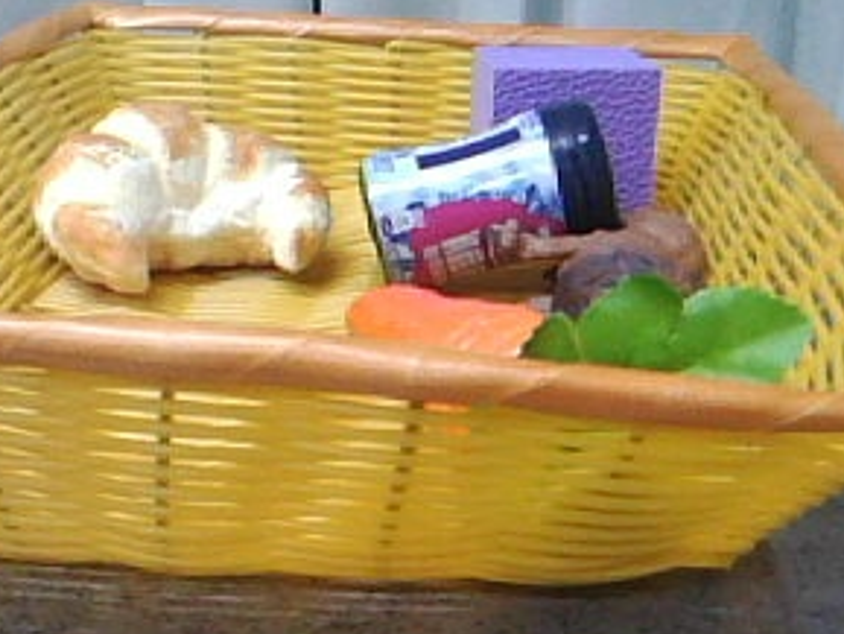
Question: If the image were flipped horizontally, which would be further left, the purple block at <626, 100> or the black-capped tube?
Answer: the purple block

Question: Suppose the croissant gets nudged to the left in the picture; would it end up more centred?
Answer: no

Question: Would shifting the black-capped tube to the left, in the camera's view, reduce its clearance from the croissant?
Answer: yes

